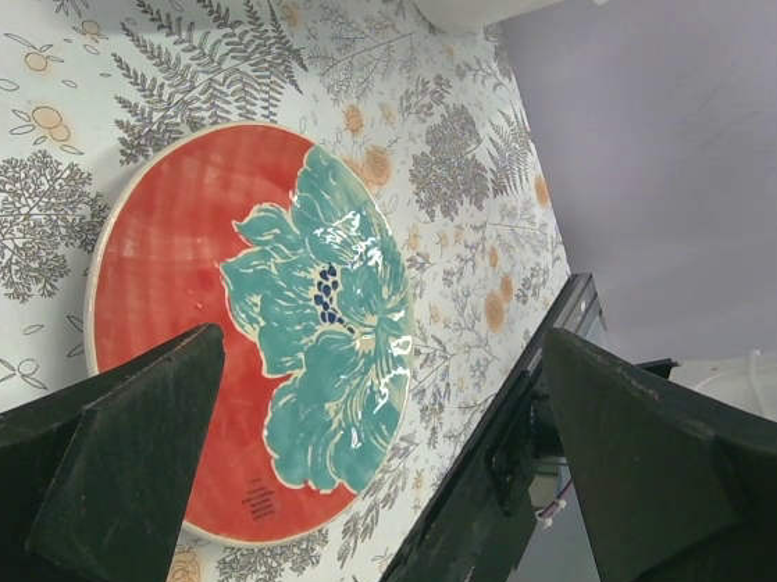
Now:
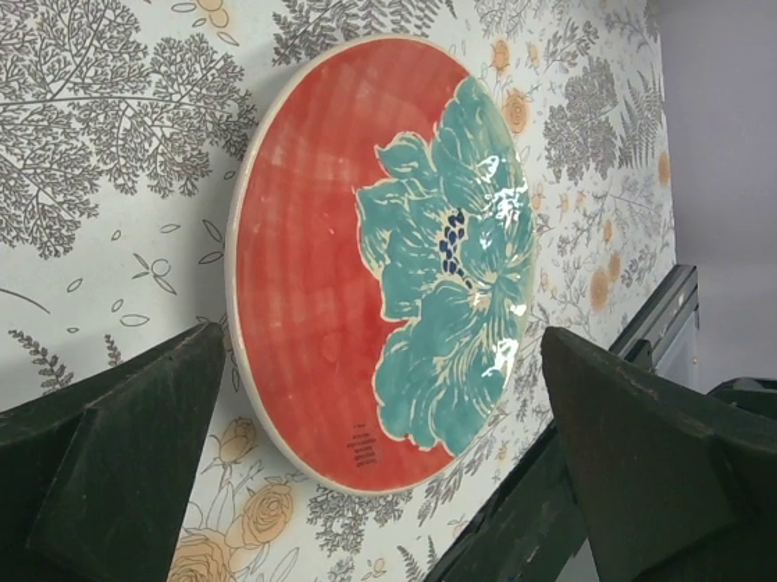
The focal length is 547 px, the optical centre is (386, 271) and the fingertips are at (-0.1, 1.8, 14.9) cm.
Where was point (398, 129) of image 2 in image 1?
[253, 203]
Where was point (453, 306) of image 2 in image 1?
[338, 352]
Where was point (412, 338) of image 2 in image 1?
[299, 389]
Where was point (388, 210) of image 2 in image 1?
[255, 276]
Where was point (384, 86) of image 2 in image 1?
[231, 168]
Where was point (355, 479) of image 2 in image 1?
[253, 533]
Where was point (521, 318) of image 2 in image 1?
[409, 353]
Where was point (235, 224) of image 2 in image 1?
[91, 317]
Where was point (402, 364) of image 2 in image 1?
[292, 415]
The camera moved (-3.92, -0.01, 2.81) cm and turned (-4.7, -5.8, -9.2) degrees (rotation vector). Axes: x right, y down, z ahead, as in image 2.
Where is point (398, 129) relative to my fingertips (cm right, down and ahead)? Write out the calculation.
Same point in image 1: (253, 203)
Lens distortion: small
With the camera's turn undone = (253, 203) rotated by (4.7, 5.8, 9.2) degrees = (325, 143)
Parallax in x = 325 - 398 = -73 px
Pixels from centre = 325 - 386 = -61 px
Depth = (focal length × move right - pixels from centre × move ahead) / parallax = (547 × (-3.92) - (-61) × 2.81) / (-73) = (-2144.24 - (-171.41)) / (-73) = -1972.83 / (-73) = 27.0 cm
Right of the camera = (x - centre x) × depth / focal length = (398 - 386) × 27.0 / 547 = 0.6 cm
Down from the camera = (y - centre y) × depth / focal length = (129 - 271) × 27.0 / 547 = -7.0 cm
From the fingertips = (right, down, depth) - fingertips = (0.6, -7.0, 27.0) - (-0.1, 1.8, 14.9) = (0.7, -8.8, 12.1) cm
Between the fingers? no
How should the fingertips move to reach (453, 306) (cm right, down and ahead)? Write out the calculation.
Same point in image 1: (338, 352)
Lens distortion: small
With the camera's turn undone = (338, 352) rotated by (4.7, 5.8, 9.2) degrees = (385, 302)
Parallax in x = 385 - 453 = -68 px
Pixels from centre = 385 - 386 = -1 px
Depth = (focal length × move right - pixels from centre × move ahead) / parallax = (547 × (-3.92) - (-1) × 2.81) / (-68) = (-2144.24 - (-2.81)) / (-68) = -2141.43 / (-68) = 31.5 cm
Right of the camera = (x - centre x) × depth / focal length = (453 - 386) × 31.5 / 547 = 3.9 cm
Down from the camera = (y - centre y) × depth / focal length = (306 - 271) × 31.5 / 547 = 2.0 cm
From the fingertips = (right, down, depth) - fingertips = (3.9, 2.0, 31.5) - (-0.1, 1.8, 14.9) = (4.0, 0.2, 16.6) cm
Between the fingers? no
